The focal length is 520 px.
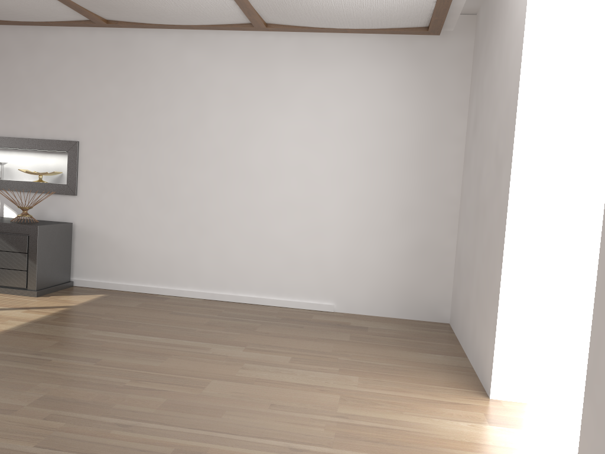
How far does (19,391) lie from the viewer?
2507 mm

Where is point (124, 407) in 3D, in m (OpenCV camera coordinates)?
(-0.82, 0.83, 2.42)

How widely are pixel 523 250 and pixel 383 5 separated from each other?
74.7 inches

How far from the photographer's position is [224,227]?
4756mm

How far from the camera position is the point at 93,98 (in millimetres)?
4874

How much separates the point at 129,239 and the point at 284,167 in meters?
1.61

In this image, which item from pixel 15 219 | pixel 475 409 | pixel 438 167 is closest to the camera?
pixel 475 409

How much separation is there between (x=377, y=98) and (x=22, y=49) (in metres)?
3.38

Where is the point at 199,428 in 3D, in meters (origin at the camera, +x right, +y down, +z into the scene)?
(-0.44, 0.87, 2.26)

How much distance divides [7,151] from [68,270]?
148cm

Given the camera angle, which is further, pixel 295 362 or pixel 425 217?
pixel 425 217

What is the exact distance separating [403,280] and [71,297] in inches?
113

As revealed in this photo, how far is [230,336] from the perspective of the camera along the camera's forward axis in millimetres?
3664

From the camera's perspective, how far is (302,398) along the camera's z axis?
266 centimetres

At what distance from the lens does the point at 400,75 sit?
445 cm

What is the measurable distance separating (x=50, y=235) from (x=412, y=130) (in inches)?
129

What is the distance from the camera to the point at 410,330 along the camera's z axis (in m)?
4.17

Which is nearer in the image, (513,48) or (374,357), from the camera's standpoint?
(513,48)

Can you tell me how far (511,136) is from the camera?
9.16ft

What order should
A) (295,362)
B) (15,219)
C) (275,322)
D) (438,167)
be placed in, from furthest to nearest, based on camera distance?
(15,219)
(438,167)
(275,322)
(295,362)

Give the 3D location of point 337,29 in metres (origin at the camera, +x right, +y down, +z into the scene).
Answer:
(0.28, -1.59, 4.21)

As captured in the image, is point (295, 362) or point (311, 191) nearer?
point (295, 362)

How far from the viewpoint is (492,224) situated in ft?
10.2
